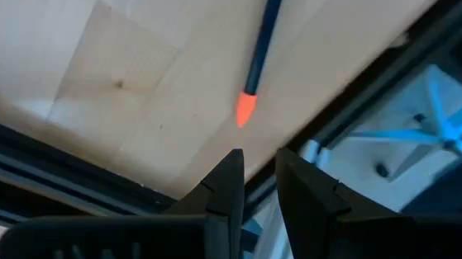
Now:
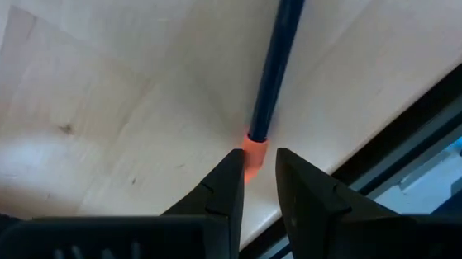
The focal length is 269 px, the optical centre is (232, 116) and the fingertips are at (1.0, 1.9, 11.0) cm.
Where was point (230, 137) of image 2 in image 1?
[231, 93]
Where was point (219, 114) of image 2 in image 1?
[223, 75]
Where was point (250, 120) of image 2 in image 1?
[245, 80]
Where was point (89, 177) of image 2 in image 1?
[129, 125]
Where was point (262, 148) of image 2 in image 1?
[253, 99]
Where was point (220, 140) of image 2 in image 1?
[223, 95]
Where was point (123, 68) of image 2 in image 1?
[162, 41]
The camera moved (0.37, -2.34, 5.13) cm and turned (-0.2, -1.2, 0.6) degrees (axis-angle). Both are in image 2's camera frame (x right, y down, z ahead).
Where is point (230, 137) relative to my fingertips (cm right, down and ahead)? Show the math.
In image 1: (231, 93)
Lens distortion: small
With the camera's turn undone = (231, 93) rotated by (0.2, 1.2, -0.6) degrees = (236, 92)
Parallax in y = 92 − 137 = -45 px
Pixels from centre = 92 − 116 = -24 px
Depth = (focal length × move down − pixels from centre × move ahead) ÷ parallax = (269 × (-2.34) − (-24) × 5.13) ÷ (-45) = (-629.46 − (-123.12)) ÷ (-45) = -506.34 ÷ (-45) = 11.3 cm
Right of the camera = (x − centre x) × depth ÷ focal length = (230 − 232) × 11.3 ÷ 269 = -0.1 cm
Down from the camera = (y − centre y) × depth ÷ focal length = (137 − 116) × 11.3 ÷ 269 = 0.9 cm
From the fingertips = (right, down, depth) − fingertips = (-0.1, 0.9, 11.3) − (1.0, 1.9, 11.0) = (-1.1, -1.0, 0.3) cm
Between the fingers? maybe
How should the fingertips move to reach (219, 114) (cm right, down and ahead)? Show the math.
In image 1: (223, 75)
Lens distortion: small
With the camera's turn undone = (223, 75) rotated by (0.2, 1.2, -0.6) degrees = (228, 74)
Parallax in y = 74 − 114 = -40 px
Pixels from centre = 74 − 116 = -42 px
Depth = (focal length × move down − pixels from centre × move ahead) ÷ parallax = (269 × (-2.34) − (-42) × 5.13) ÷ (-40) = (-629.46 − (-215.46)) ÷ (-40) = -414 ÷ (-40) = 10.3 cm
Right of the camera = (x − centre x) × depth ÷ focal length = (219 − 232) × 10.3 ÷ 269 = -0.5 cm
Down from the camera = (y − centre y) × depth ÷ focal length = (114 − 116) × 10.3 ÷ 269 = -0.1 cm
From the fingertips = (right, down, depth) − fingertips = (-0.5, -0.1, 10.3) − (1.0, 1.9, 11.0) = (-1.5, -2.0, -0.7) cm
Between the fingers? no
